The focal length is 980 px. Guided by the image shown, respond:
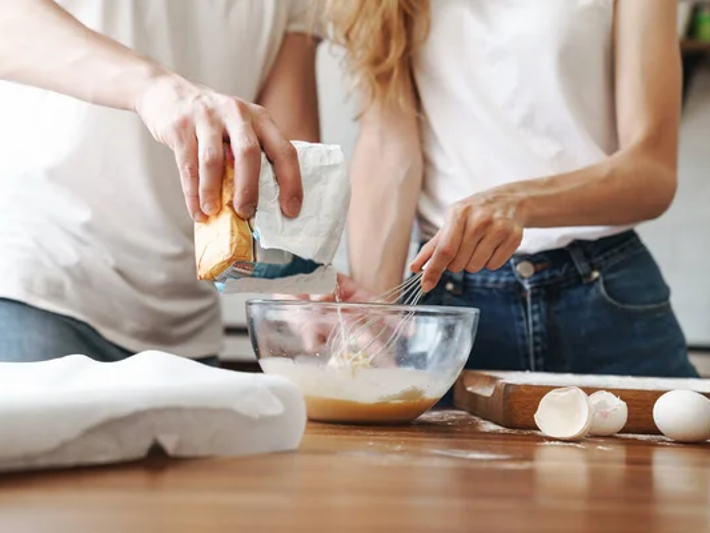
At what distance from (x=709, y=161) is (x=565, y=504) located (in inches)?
98.8

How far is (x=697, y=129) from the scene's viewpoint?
2.84 meters

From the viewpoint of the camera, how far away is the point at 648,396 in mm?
937

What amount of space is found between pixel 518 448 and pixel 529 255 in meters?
0.60

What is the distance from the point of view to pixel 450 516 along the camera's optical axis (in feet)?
1.63

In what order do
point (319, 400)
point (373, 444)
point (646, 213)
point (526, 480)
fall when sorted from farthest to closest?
point (646, 213), point (319, 400), point (373, 444), point (526, 480)

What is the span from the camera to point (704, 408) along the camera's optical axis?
0.88 meters

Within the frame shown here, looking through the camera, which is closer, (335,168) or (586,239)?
(335,168)

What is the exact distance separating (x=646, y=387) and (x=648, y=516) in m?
0.49

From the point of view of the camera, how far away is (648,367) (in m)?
1.36

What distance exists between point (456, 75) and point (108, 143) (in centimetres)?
49

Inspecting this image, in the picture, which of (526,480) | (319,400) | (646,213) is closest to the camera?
(526,480)

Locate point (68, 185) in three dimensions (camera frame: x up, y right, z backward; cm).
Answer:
(10, -37, -127)

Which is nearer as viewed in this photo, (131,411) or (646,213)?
(131,411)

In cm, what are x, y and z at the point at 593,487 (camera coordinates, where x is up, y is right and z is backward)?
(-14, 15, -61)

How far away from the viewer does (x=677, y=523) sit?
50cm

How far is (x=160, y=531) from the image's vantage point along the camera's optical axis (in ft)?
1.46

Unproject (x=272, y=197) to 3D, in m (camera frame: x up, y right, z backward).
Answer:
(0.06, -0.07, -0.87)

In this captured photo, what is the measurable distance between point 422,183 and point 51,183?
53cm

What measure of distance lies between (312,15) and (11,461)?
97 centimetres

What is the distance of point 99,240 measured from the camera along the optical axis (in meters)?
1.28

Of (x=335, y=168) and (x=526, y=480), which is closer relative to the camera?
(x=526, y=480)

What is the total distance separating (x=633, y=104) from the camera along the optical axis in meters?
1.31
